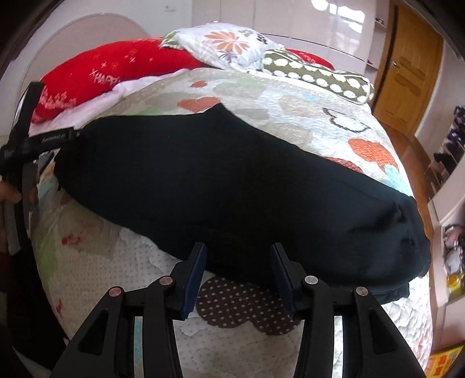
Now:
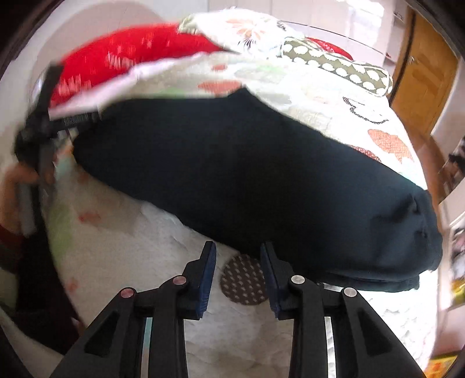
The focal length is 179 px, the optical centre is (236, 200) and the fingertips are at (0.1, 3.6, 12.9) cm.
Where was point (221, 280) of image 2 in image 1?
[198, 303]
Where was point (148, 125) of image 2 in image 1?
[126, 144]
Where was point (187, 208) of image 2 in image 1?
[164, 229]
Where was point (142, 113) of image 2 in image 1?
[120, 131]
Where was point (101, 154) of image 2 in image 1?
[82, 177]
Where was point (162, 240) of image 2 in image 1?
[140, 265]
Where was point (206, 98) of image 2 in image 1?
[183, 114]
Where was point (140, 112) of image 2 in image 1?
[118, 131]
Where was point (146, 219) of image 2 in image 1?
[125, 244]
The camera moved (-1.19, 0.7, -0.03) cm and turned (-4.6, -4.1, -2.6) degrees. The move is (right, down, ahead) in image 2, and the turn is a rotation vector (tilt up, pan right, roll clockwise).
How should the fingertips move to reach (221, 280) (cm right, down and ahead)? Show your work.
Same point in image 1: (198, 303)
Lens distortion: too large to triangulate
Estimated depth ~ 12.1 cm
Right of the camera ~ -1.1 cm
Down from the camera ~ 5.8 cm
From the fingertips = (right, down, depth) - fingertips = (-1.1, 5.8, 12.1) - (0.1, 3.6, 12.9) = (-1.2, 2.2, -0.8) cm
Between the fingers? no
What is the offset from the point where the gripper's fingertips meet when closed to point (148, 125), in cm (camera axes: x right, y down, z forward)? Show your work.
Same point in image 1: (126, 144)
Lens distortion: too large to triangulate
Estimated depth ~ 20.6 cm
Right of the camera ~ -12.0 cm
Down from the camera ~ -10.2 cm
From the fingertips = (right, down, depth) - fingertips = (-12.0, -10.2, 20.6) - (0.1, 3.6, 12.9) = (-12.1, -13.8, 7.7) cm
Between the fingers? no
